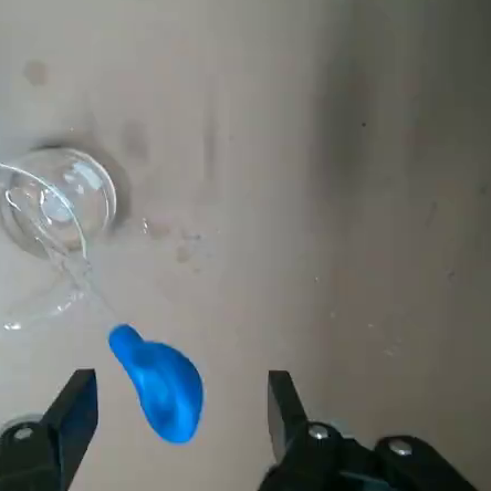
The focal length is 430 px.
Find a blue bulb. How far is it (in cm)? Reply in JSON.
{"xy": [166, 379], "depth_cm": 15.7}
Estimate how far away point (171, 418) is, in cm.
15.6
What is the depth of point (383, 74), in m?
0.320
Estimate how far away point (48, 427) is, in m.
0.110
